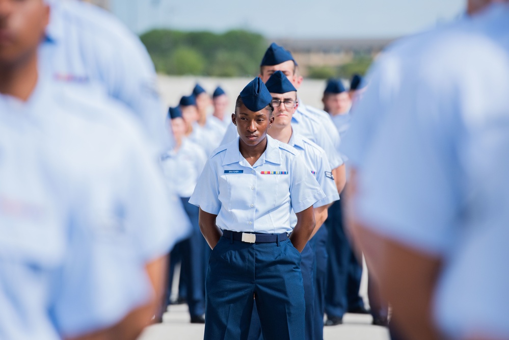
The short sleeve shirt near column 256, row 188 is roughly 0.56 m across.
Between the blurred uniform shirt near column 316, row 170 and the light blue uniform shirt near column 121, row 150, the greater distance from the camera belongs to the blurred uniform shirt.
